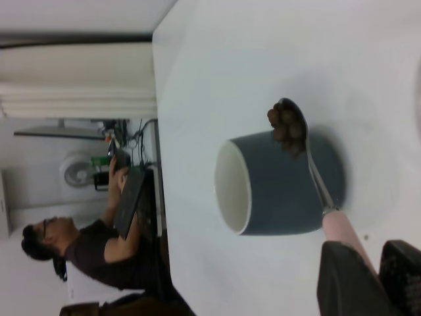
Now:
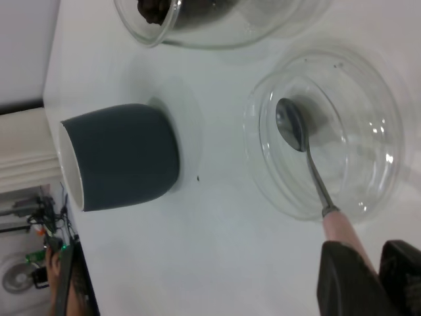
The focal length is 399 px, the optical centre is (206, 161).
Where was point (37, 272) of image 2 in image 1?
[99, 177]
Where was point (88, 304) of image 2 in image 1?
[148, 227]
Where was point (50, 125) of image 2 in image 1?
[155, 64]
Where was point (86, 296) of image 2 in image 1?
[148, 219]
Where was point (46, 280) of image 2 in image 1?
[106, 184]
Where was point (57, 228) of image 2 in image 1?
[129, 146]
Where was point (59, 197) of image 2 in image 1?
[137, 121]
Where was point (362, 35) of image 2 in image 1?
out of view
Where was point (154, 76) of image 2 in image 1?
[337, 105]
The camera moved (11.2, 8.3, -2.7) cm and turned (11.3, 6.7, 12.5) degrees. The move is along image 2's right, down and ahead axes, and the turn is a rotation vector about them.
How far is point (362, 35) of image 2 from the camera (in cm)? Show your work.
In image 1: out of view, so can't triangulate
Depth ≈ 18.0 cm
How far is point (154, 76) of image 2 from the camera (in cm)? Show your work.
In image 1: (337, 105)
Lens distortion: small
Without the rotation = (337, 105) rotated by (-11.3, -6.7, -12.5) degrees = (280, 163)
Disparity in x = 280 - 154 = 126 px
Pixels from centre = 280 - 206 = 74 px
Depth = (focal length · move right - pixels from centre · move ahead) / disparity = (399 · 11.2 - 74 · (-2.7)) / 126 = (4468.8 - (-199.8)) / 126 = 4668.6 / 126 = 37.1 cm
